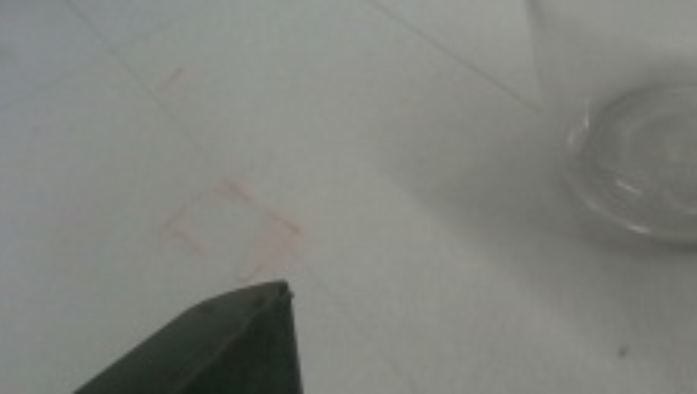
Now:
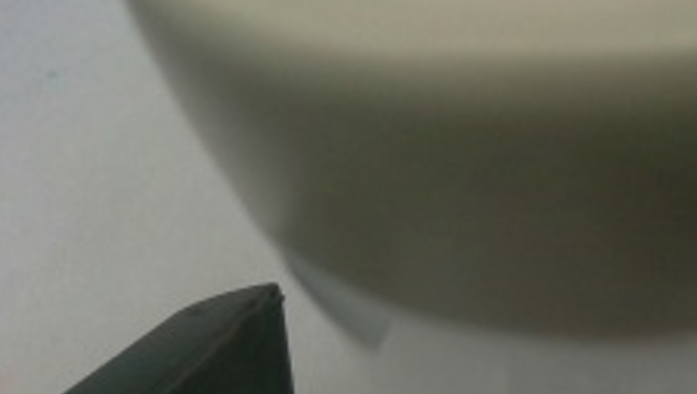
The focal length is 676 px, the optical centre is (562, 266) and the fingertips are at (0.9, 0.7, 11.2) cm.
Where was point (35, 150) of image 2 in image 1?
[218, 45]
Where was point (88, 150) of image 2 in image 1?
[260, 43]
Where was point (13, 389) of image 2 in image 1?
[250, 184]
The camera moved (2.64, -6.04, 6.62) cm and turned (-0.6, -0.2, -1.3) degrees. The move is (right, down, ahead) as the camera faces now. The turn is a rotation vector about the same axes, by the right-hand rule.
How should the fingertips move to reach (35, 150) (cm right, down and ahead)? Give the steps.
In image 1: (218, 45)
Lens distortion: small
Corrected for the turn = (218, 45) rotated by (0.6, 0.2, 1.3) degrees = (225, 30)
Disparity in x = 225 - 35 = 190 px
Pixels from centre = 225 - 562 = -337 px
Depth = (focal length * move right - pixels from centre * move ahead) / disparity = (676 * 2.64 - (-337) * 6.62) / 190 = (1784.64 - (-2230.94)) / 190 = 4015.58 / 190 = 21.1 cm
Right of the camera ~ -16.6 cm
Down from the camera ~ -3.6 cm
Offset = (right, down, depth) - fingertips = (-16.6, -3.6, 21.1) - (0.9, 0.7, 11.2) = (-17.5, -4.3, 9.9) cm
If I closed now, would that point be between the fingertips? no
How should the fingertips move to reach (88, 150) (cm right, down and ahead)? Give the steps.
In image 1: (260, 43)
Lens distortion: small
Corrected for the turn = (260, 43) rotated by (0.6, 0.2, 1.3) degrees = (267, 29)
Disparity in x = 267 - 88 = 179 px
Pixels from centre = 267 - 562 = -295 px
Depth = (focal length * move right - pixels from centre * move ahead) / disparity = (676 * 2.64 - (-295) * 6.62) / 179 = (1784.64 - (-1952.9)) / 179 = 3737.54 / 179 = 20.9 cm
Right of the camera ~ -14.9 cm
Down from the camera ~ -3.6 cm
Offset = (right, down, depth) - fingertips = (-14.9, -3.6, 20.9) - (0.9, 0.7, 11.2) = (-15.8, -4.3, 9.7) cm
If I closed now, would that point be between the fingertips? no
